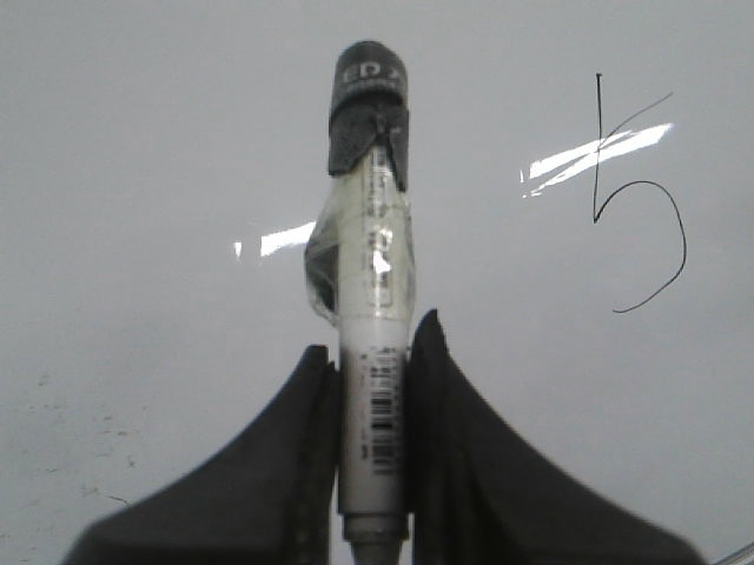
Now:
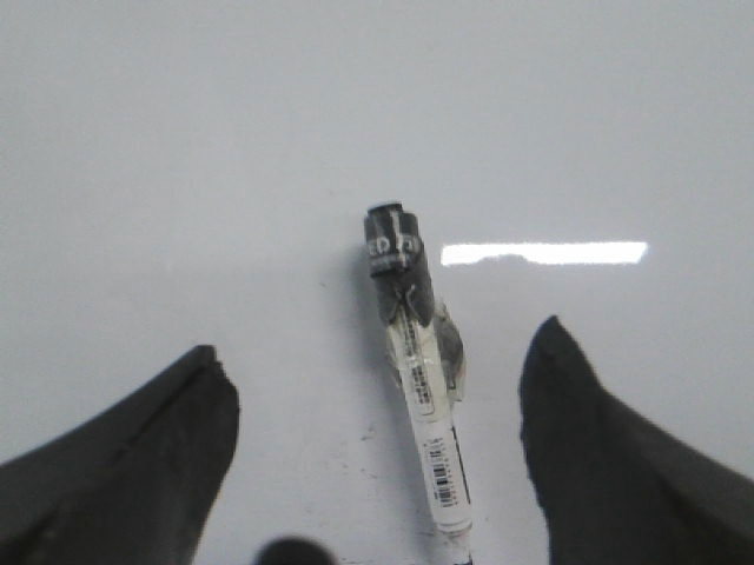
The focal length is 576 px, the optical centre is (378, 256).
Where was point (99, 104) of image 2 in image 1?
out of view
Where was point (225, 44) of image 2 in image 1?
out of view
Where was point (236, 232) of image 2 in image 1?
out of view
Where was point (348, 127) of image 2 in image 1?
out of view
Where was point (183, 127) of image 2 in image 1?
out of view
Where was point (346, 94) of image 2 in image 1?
out of view
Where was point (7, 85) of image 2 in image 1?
out of view
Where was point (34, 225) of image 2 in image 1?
out of view
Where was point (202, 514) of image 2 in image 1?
on the gripper
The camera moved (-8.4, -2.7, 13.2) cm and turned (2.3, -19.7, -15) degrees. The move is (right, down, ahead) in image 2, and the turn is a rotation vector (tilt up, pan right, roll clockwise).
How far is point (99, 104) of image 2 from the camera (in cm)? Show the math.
In image 1: out of view, so can't triangulate
Estimated depth ≈ 24.1 cm
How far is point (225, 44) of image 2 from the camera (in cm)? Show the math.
In image 1: out of view, so can't triangulate
Estimated depth ≈ 24.1 cm
